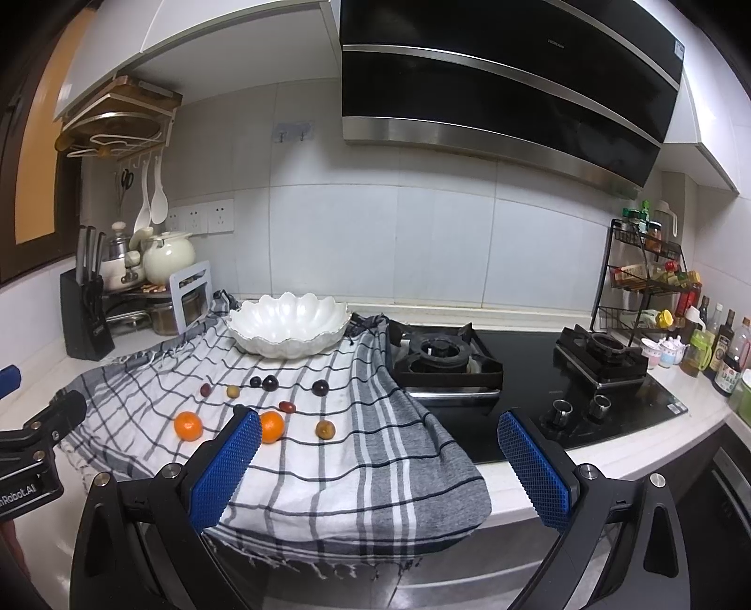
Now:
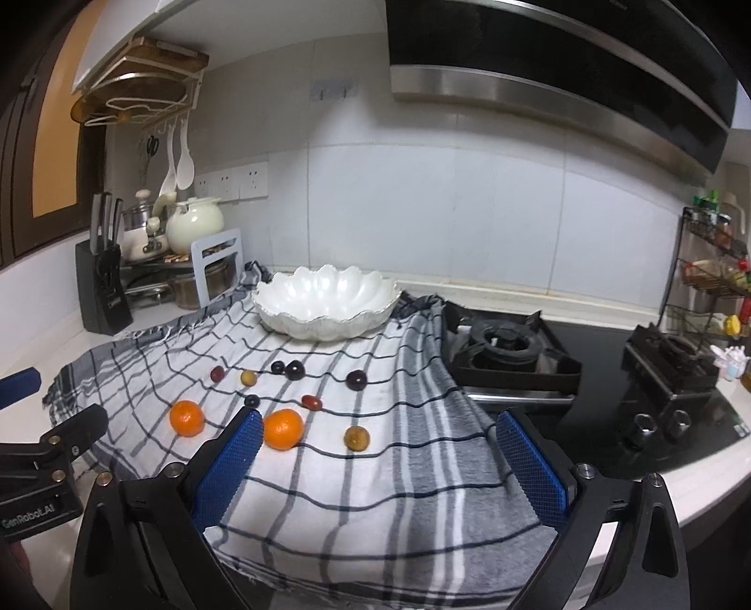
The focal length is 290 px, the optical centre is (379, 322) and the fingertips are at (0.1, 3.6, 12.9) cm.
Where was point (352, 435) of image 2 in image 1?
[322, 427]
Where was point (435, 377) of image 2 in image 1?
[381, 381]
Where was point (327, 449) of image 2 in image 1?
[304, 440]
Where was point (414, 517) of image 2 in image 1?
[374, 481]
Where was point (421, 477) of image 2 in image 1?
[376, 454]
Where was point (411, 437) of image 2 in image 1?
[367, 426]
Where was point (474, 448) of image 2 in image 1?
[415, 431]
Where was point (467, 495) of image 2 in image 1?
[412, 464]
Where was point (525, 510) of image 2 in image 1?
[457, 471]
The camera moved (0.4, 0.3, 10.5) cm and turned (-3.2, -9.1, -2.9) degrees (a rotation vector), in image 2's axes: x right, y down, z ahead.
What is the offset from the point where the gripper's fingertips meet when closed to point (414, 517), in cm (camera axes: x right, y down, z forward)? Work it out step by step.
Match in image 1: (374, 481)
Lens distortion: too large to triangulate
Depth ≈ 20.8 cm
Right of the camera ≈ 3.0 cm
Down from the camera ≈ 16.9 cm
From the fingertips = (right, down, depth) - fingertips = (3.0, 16.9, 20.8) - (0.1, 3.6, 12.9) = (2.9, 13.3, 7.9) cm
Is that point where the fingertips would close? no
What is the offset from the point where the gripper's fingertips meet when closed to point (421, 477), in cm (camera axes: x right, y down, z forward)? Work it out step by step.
Match in image 1: (376, 454)
Lens distortion: too large to triangulate
Depth ≈ 24.3 cm
Right of the camera ≈ 3.9 cm
Down from the camera ≈ 14.6 cm
From the fingertips = (right, down, depth) - fingertips = (3.9, 14.6, 24.3) - (0.1, 3.6, 12.9) = (3.8, 11.0, 11.4) cm
Is that point where the fingertips would close? no
